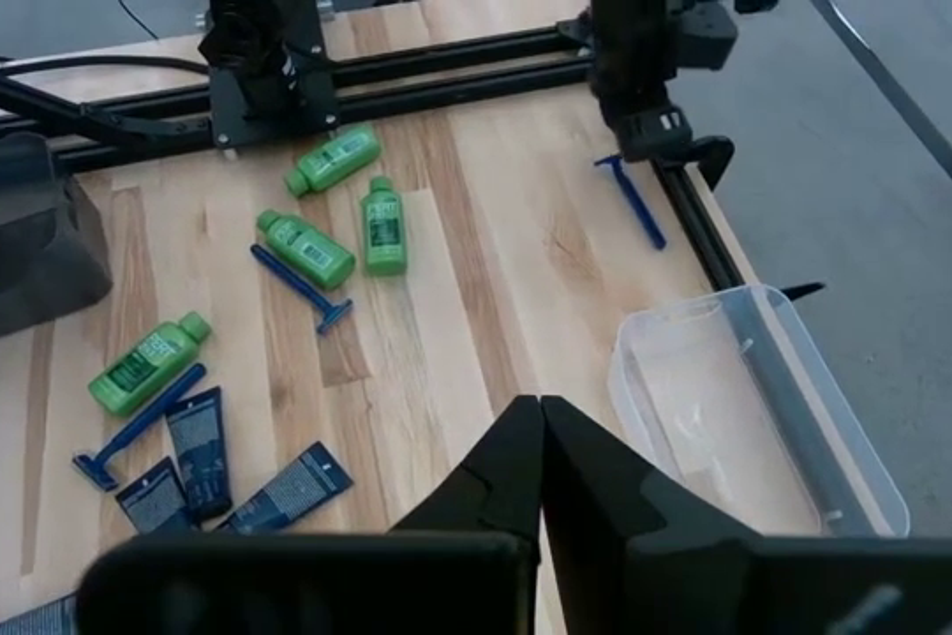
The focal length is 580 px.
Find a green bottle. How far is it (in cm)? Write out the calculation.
Pixel: (164, 351)
Edges: (137, 345), (168, 381)
Size in pixels = sqrt((168 - 137)**2 + (381 - 345)**2) = 48 px
Actual size ~ 3.9 cm
Depth = focal length * actual size / size in pixels = 580 * 3.9 / 48 = 47.1 cm
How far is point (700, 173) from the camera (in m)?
0.580
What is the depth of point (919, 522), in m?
1.285
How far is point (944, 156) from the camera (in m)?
1.820
